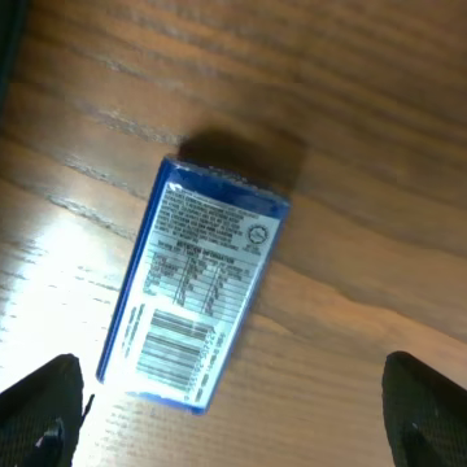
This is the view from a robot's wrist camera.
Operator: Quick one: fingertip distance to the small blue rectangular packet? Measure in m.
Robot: 0.036m
